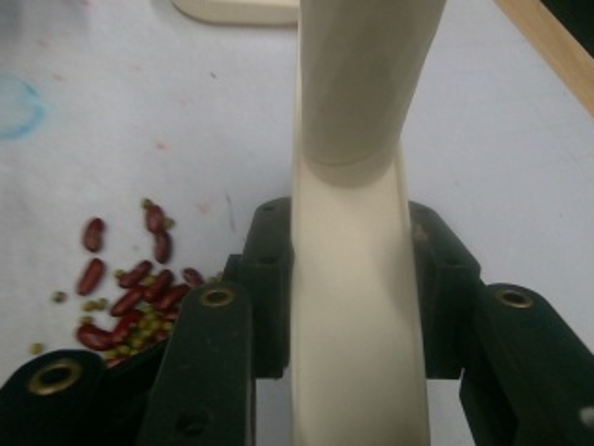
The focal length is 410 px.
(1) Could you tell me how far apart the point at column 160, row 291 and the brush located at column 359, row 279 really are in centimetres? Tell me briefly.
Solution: About 11.9 cm.
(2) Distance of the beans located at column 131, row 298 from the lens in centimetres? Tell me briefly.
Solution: Somewhere near 17.6 cm.
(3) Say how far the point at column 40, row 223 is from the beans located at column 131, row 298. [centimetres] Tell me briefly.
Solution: About 5.6 cm.
